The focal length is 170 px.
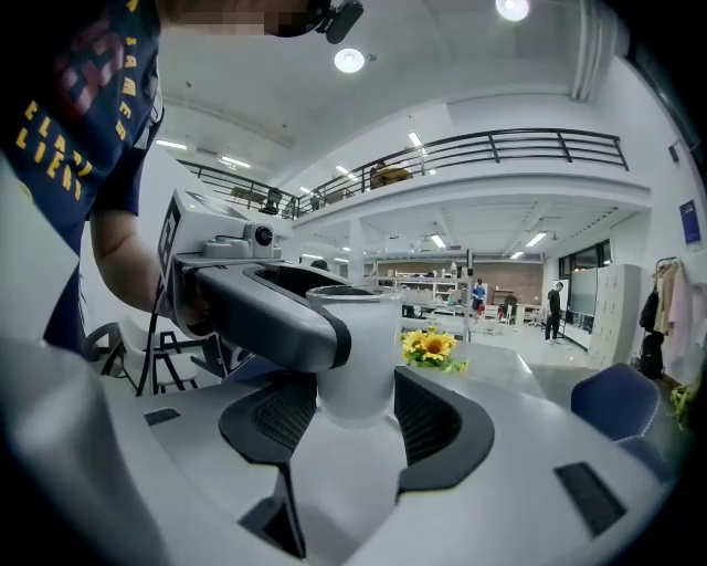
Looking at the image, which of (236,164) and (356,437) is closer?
(356,437)

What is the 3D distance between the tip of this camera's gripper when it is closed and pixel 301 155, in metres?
6.321

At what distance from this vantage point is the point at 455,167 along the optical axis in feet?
7.277

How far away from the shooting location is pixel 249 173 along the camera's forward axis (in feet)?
17.812

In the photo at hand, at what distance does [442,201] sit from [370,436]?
2.858 metres

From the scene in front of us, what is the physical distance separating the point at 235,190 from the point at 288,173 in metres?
2.463

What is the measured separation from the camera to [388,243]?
2.801 meters

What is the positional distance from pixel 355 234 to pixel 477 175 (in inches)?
91.57

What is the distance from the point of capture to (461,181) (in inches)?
78.68

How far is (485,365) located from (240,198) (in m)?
5.552

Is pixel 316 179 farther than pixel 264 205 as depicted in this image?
Yes

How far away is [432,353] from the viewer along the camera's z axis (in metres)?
0.440

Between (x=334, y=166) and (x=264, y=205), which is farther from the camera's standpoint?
(x=334, y=166)

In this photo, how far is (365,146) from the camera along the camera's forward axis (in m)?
4.478

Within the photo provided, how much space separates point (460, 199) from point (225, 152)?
724.5 centimetres

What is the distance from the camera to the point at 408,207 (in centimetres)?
259.4

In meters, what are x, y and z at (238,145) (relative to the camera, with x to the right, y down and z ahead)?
(-3.881, -4.639, 3.903)

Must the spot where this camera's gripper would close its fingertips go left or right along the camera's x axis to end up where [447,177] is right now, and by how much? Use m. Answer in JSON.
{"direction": "right", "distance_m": 1.401}

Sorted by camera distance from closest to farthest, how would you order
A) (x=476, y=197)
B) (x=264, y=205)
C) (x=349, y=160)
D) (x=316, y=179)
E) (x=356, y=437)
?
(x=356, y=437) → (x=476, y=197) → (x=264, y=205) → (x=349, y=160) → (x=316, y=179)

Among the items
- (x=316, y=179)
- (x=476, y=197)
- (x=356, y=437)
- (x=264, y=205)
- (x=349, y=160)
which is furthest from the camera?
(x=316, y=179)

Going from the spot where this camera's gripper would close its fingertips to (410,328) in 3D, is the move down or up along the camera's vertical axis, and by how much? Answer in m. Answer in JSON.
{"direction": "down", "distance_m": 0.733}

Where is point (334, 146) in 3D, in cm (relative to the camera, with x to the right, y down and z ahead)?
(-57.0, -386.2, 387.1)

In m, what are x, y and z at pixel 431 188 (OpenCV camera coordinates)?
(1.215, -1.520, 2.293)

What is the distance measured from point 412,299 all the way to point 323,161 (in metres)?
5.816

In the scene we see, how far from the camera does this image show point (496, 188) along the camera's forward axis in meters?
1.711

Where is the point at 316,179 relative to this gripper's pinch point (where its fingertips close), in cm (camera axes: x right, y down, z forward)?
(-161.9, -453.5, 625.1)

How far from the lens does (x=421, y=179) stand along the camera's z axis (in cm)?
230.3
